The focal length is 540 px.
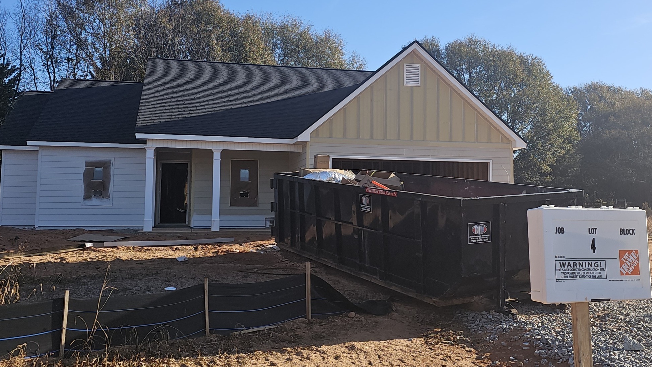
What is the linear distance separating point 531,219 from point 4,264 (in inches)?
403

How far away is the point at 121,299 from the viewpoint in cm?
602

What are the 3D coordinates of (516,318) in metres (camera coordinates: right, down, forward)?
(2.44, 1.73, 6.96)

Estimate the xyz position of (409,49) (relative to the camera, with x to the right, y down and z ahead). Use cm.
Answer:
(230, -369, 1472)

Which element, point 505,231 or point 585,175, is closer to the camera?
point 505,231

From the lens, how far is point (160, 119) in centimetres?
1605

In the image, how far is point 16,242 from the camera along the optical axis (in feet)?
43.4

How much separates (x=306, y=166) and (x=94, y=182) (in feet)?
22.9

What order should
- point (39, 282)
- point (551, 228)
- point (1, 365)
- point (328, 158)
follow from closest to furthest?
1. point (551, 228)
2. point (1, 365)
3. point (39, 282)
4. point (328, 158)

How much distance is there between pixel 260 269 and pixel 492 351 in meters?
5.17

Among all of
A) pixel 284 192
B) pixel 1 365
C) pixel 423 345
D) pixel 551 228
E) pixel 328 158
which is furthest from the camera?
pixel 328 158

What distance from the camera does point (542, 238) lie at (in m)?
2.91

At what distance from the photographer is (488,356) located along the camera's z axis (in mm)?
6023

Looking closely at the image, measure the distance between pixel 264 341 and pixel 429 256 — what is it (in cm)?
231

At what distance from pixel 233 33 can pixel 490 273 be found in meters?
34.9

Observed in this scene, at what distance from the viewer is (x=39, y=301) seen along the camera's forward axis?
20.7 feet

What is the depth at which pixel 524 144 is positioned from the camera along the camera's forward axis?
1597 cm

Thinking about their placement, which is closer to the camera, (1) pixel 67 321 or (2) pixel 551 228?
(2) pixel 551 228

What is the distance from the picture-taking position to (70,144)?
1651 cm

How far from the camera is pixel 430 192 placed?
37.2ft

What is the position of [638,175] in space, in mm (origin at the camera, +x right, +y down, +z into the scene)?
(21189, -581, 36074)

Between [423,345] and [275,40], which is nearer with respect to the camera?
[423,345]

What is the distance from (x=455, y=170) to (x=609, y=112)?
35690 millimetres
